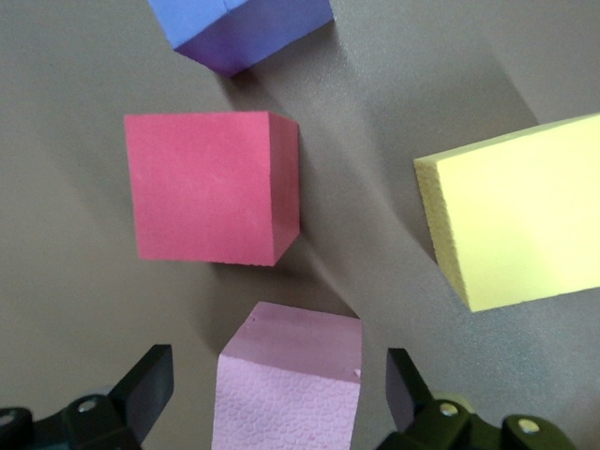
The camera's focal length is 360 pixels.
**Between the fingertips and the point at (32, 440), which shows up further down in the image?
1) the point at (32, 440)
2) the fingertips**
1)

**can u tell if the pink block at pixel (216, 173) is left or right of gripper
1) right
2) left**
2)

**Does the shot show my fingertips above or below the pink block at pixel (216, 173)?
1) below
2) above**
1)

